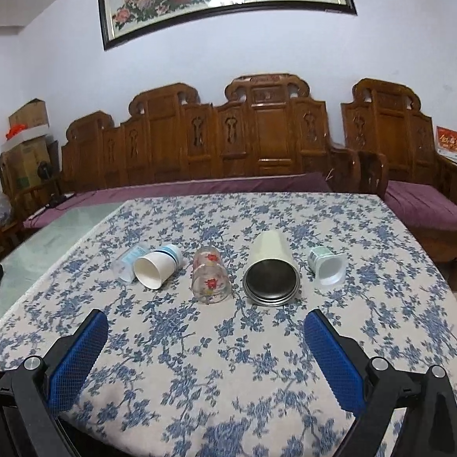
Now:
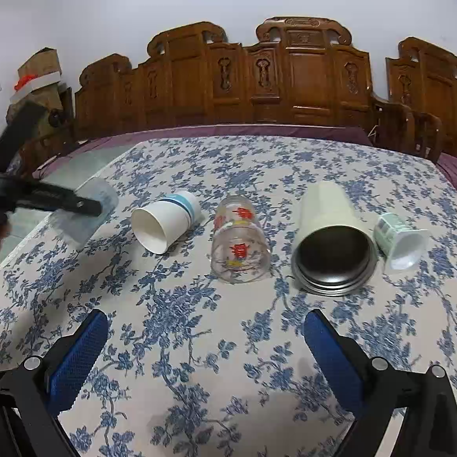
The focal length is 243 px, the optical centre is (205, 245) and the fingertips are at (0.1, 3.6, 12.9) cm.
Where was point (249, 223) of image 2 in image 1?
[215, 264]
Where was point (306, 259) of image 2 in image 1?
[253, 283]
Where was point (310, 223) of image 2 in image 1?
[251, 260]
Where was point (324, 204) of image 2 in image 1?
[262, 246]
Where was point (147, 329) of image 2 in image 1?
[152, 335]
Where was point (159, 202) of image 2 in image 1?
[153, 253]
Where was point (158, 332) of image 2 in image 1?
[160, 337]
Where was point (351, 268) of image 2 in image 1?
[286, 287]
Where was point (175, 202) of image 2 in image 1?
[165, 252]
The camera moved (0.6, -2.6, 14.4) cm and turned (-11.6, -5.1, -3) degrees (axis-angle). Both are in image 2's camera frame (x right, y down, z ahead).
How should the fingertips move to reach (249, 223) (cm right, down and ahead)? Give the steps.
Match in image 1: (215, 264)
Lens distortion: small
Corrected for the turn = (215, 264) rotated by (11.6, 5.1, 3) degrees = (237, 216)
Shift in x = 237 - 249 = -12 px
Pixels from centre = 237 - 205 = 32 px
Depth = (focal length * move right - pixels from centre * move ahead) / shift = (243 * 0.6 - 32 * 14.4) / (-12) = (145.8 - 460.8) / (-12) = -315 / (-12) = 26.2 cm
Right of the camera = (x - centre x) * depth / focal length = (249 - 205) * 26.2 / 243 = 4.7 cm
Down from the camera = (y - centre y) * depth / focal length = (223 - 245) * 26.2 / 243 = -2.4 cm
Offset = (right, down, depth) - fingertips = (4.7, -2.4, 26.2) - (0.1, 3.6, 12.9) = (4.6, -6.0, 13.3) cm
Between the fingers? no
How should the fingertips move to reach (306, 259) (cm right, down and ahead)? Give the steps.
Match in image 1: (253, 283)
Lens distortion: too large to triangulate
Depth by eye ~ 24.2 cm
Right of the camera ~ 10.7 cm
Down from the camera ~ 1.5 cm
Offset = (right, down, depth) - fingertips = (10.7, 1.5, 24.2) - (0.1, 3.6, 12.9) = (10.6, -2.1, 11.3) cm
Between the fingers? no
